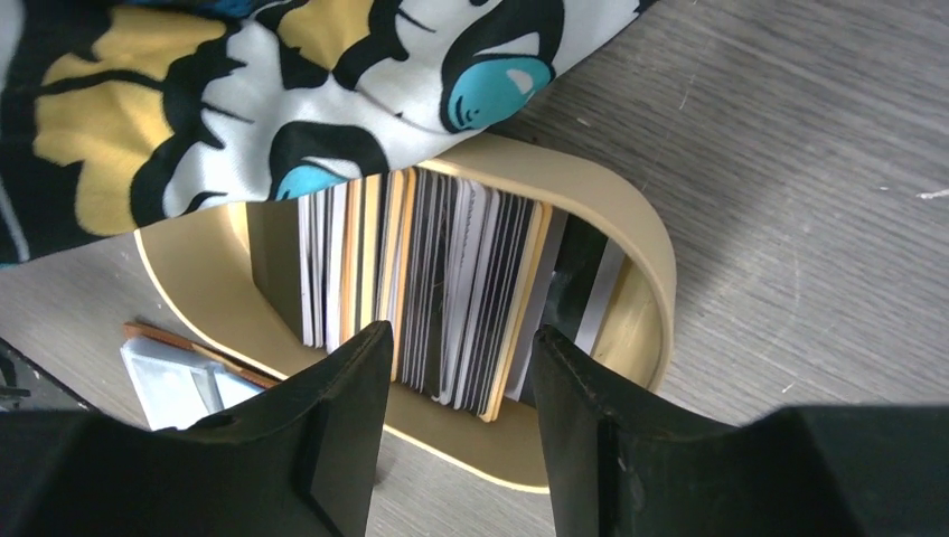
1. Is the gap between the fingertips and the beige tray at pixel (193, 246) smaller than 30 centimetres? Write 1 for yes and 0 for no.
1
